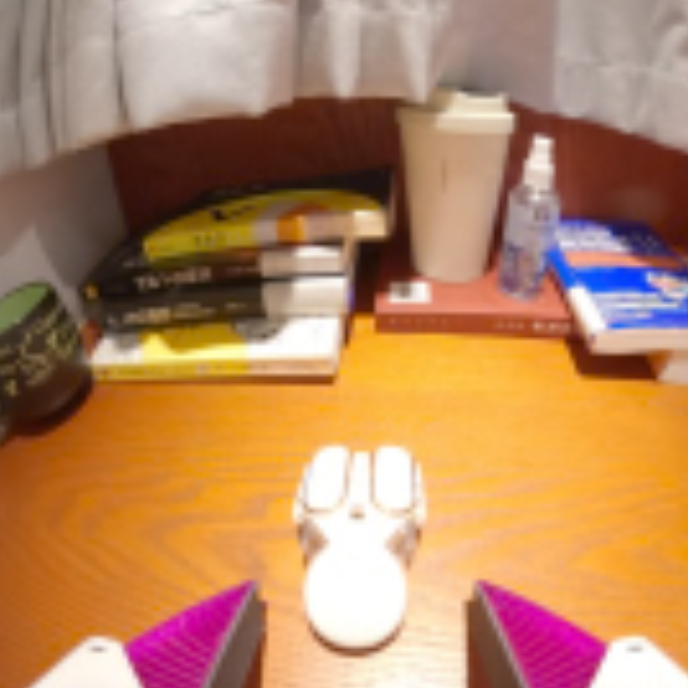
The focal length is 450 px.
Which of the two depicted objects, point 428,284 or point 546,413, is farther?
point 428,284

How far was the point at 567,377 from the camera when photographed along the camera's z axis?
31.0 cm

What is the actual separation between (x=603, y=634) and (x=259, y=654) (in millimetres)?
169

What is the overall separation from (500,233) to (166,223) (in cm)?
33.1

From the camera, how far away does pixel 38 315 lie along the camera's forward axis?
275mm

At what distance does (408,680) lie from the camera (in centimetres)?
15.5

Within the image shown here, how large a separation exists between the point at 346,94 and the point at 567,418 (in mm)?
252

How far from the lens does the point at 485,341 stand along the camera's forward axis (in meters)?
0.350

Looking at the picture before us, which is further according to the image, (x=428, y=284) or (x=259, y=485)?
(x=428, y=284)

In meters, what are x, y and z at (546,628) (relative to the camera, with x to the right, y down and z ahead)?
(0.060, 0.082, 0.103)

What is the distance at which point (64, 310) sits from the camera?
30.9cm

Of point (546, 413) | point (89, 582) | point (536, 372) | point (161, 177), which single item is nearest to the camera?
point (89, 582)

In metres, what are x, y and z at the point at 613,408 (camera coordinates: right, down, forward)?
(0.193, 0.040, 0.279)

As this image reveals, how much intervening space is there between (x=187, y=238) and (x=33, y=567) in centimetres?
27.6

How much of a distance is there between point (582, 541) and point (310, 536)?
14.7 centimetres

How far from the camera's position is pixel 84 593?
0.195 meters

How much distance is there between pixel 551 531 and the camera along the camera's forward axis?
210 mm

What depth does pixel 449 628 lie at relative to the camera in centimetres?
17.4

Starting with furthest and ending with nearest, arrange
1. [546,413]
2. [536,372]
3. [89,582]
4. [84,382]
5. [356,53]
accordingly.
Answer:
[84,382] → [536,372] → [546,413] → [356,53] → [89,582]

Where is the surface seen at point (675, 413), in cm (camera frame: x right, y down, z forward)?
(25.0, 4.2, 26.9)

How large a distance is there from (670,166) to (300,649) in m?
0.562

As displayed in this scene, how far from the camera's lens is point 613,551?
0.631 feet

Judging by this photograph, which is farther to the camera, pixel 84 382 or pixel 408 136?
pixel 84 382
